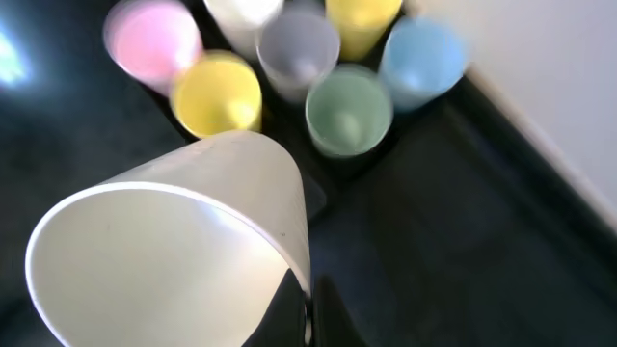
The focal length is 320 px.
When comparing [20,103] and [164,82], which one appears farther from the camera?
[20,103]

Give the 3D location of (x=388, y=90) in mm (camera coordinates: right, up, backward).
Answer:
(75, 80, -291)

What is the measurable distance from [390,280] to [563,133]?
8.55 inches

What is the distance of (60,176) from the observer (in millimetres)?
338

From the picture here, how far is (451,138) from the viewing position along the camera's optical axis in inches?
13.91

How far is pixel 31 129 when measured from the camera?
344 millimetres

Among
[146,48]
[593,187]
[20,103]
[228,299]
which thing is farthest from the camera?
[20,103]

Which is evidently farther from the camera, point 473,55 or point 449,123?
point 449,123

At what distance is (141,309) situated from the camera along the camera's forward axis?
0.10m

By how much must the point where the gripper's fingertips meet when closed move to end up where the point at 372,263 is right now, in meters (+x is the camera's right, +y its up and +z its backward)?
(0.070, -0.058, -0.239)

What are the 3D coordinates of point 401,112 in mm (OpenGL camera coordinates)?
(98, 67, -328)

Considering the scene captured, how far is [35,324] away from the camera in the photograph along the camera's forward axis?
1.022 feet

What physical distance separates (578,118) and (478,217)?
129 mm

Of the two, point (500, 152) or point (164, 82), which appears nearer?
point (164, 82)

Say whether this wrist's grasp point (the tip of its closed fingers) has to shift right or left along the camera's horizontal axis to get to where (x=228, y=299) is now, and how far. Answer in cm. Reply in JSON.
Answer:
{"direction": "left", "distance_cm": 2.9}

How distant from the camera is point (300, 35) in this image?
0.956 feet

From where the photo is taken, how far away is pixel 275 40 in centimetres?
28.8

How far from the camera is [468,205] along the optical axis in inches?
13.61

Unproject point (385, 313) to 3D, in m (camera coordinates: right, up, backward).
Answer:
(0.082, -0.144, -0.330)

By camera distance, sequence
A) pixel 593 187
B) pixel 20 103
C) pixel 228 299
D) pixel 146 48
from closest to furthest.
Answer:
pixel 228 299 < pixel 146 48 < pixel 593 187 < pixel 20 103

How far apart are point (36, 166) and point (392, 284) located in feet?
1.32

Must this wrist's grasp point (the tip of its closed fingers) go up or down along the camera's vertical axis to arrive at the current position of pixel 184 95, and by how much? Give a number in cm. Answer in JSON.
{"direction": "up", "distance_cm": 10.4}

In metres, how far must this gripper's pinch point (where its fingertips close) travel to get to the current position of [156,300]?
0.05

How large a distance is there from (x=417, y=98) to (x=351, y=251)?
0.549 feet

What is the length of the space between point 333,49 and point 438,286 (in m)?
0.26

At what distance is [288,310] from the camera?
2.85 inches

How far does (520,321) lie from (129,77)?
506 mm
